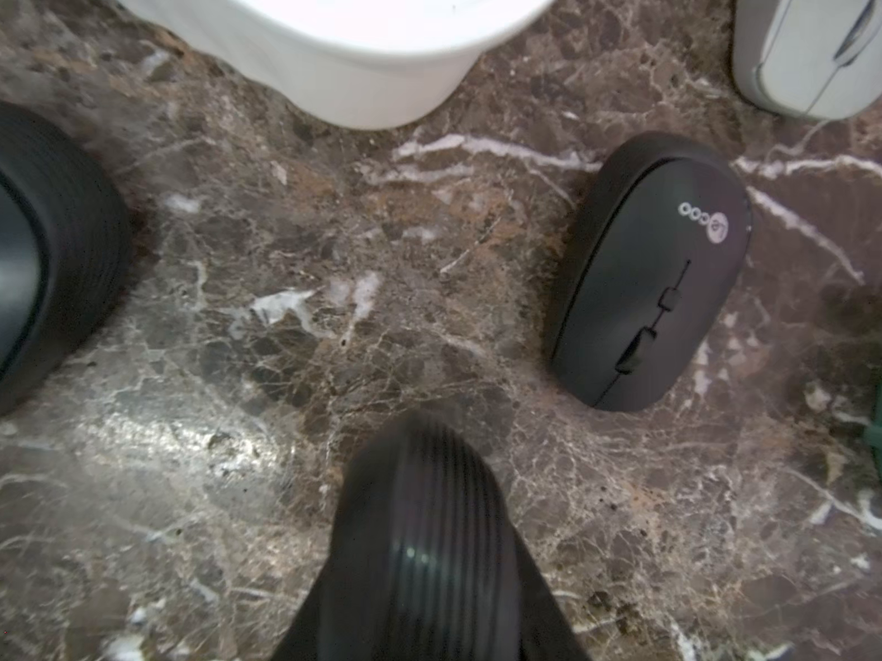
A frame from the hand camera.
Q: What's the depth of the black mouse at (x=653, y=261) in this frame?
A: ~12.5 centimetres
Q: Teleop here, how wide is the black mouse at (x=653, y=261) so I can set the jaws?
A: ~5.8 centimetres
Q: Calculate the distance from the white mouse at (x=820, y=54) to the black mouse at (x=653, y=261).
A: ~9.9 centimetres
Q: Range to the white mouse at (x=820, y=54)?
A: ~13.5 centimetres
